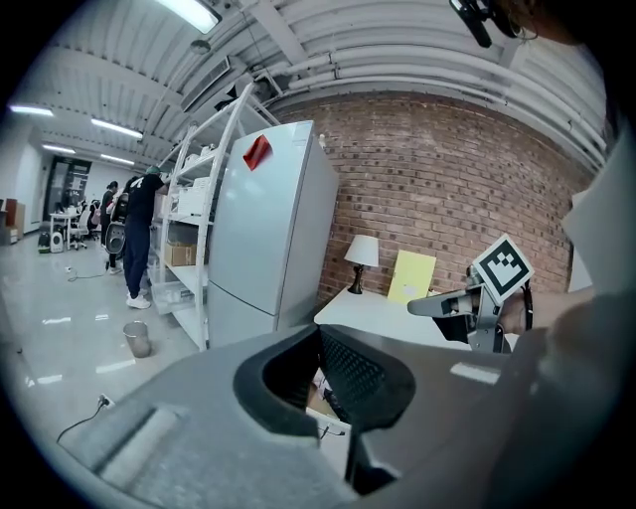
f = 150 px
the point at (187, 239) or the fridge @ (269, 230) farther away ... The point at (187, 239)
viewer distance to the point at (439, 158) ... 791 millimetres
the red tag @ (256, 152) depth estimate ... 586 millimetres
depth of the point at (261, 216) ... 593 millimetres
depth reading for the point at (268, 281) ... 578 millimetres
